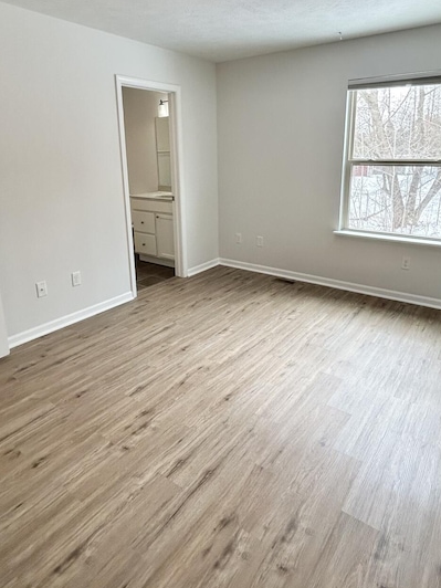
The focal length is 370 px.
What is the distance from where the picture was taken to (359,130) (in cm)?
349

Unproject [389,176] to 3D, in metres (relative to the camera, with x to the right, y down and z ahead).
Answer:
(1.66, -1.17, 3.46)

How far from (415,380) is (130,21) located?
339cm

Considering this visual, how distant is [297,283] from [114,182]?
227 cm

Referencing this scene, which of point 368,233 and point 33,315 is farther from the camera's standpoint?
point 368,233

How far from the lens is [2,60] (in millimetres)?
2421

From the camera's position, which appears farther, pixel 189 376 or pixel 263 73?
pixel 263 73

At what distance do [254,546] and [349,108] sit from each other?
3.58m

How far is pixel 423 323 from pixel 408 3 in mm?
2525

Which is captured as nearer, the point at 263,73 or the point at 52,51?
the point at 52,51

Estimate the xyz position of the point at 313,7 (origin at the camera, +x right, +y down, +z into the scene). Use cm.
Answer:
(68, -211, 242)

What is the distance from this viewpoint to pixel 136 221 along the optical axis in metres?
4.96

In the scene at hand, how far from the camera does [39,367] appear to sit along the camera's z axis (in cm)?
273

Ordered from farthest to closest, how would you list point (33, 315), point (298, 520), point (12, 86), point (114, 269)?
point (114, 269), point (33, 315), point (12, 86), point (298, 520)

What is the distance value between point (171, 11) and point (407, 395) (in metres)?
3.10

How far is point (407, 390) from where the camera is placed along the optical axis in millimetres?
2418

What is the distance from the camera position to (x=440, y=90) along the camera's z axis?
299cm

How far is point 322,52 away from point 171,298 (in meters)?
2.94

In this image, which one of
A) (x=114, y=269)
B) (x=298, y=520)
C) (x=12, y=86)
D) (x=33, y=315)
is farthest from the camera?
(x=114, y=269)

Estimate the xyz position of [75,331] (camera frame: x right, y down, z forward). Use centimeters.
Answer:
(-123, 28, 324)

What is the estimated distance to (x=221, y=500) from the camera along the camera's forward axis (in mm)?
1740

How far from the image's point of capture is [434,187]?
3253 millimetres

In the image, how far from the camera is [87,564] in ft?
4.95
